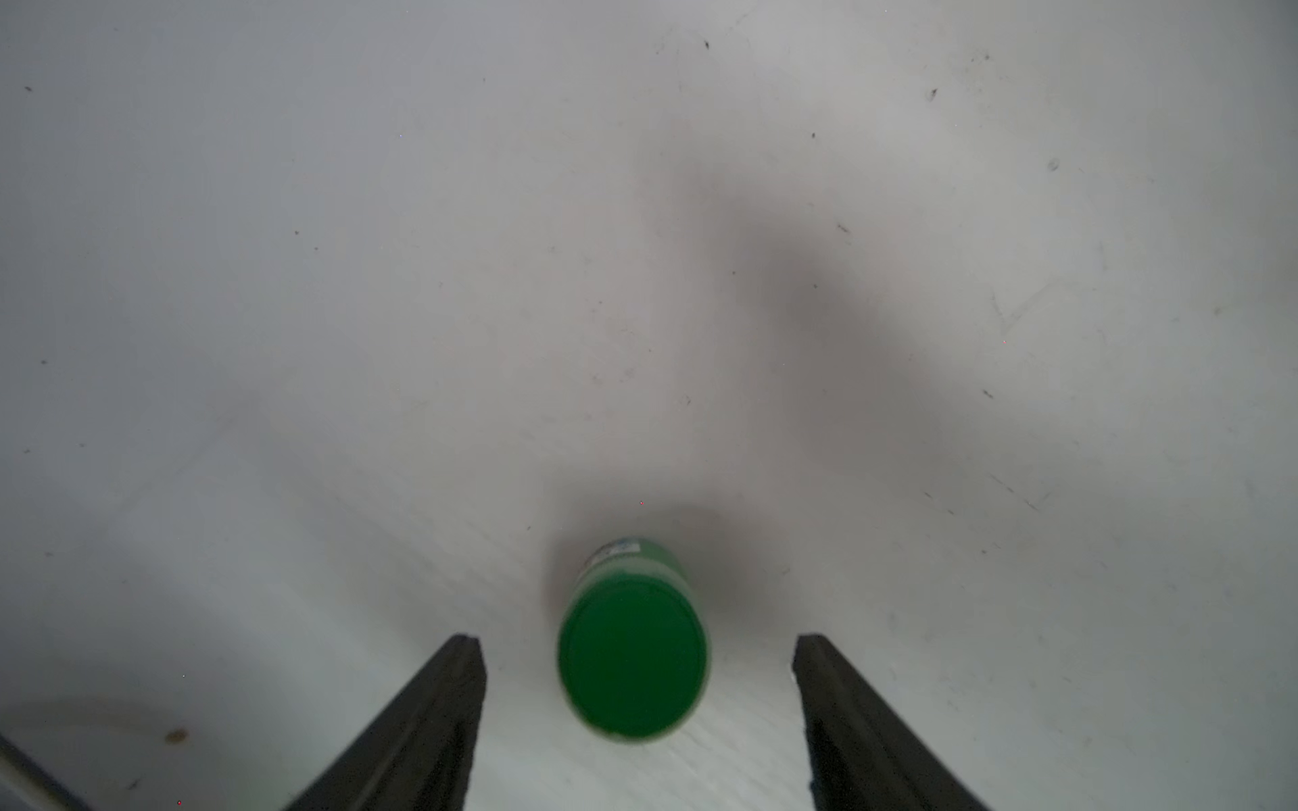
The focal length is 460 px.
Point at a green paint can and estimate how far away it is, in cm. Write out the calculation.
Position in the image: (633, 634)
Endpoints: (558, 668), (699, 616)
Apparent size = sqrt((699 - 558)^2 + (668 - 616)^2) = 150 px
Physical size ≈ 3.0 cm
Distance from the camera = focal length * physical size / apparent size = 460 * 3.0 / 150 = 9.2 cm
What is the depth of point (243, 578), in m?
0.12
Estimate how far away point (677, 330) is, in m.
0.13
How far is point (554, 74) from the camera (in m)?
0.14
